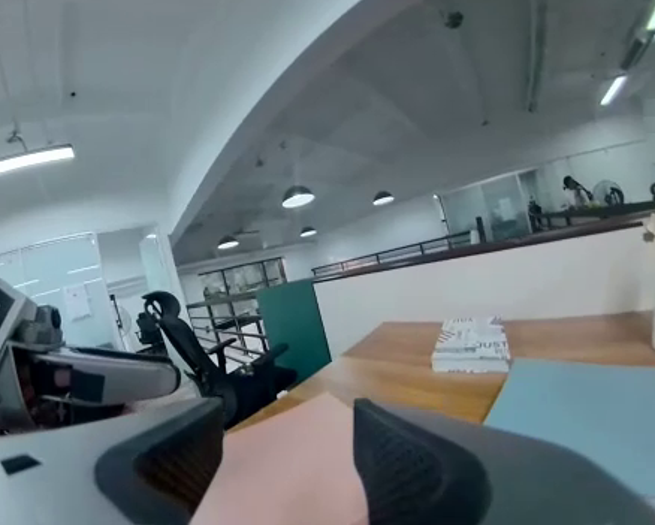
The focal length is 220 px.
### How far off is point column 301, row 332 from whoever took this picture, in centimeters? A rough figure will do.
It's 126 centimeters away.

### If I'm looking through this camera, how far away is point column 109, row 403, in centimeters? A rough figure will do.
Roughly 8 centimeters from the viewpoint.

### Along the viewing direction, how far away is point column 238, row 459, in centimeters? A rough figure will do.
Depth: 24 centimeters.

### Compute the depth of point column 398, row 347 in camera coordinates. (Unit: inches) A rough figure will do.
Its depth is about 26 inches.

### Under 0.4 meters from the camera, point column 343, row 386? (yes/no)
No.

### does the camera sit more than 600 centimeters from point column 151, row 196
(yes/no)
No.

